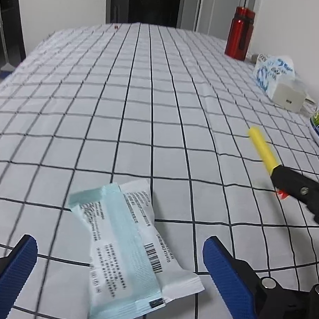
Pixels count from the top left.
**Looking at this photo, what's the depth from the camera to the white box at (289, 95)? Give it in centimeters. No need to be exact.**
40 centimeters

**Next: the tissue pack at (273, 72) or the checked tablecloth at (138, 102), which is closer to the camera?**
the checked tablecloth

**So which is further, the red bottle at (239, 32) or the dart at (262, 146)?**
the red bottle

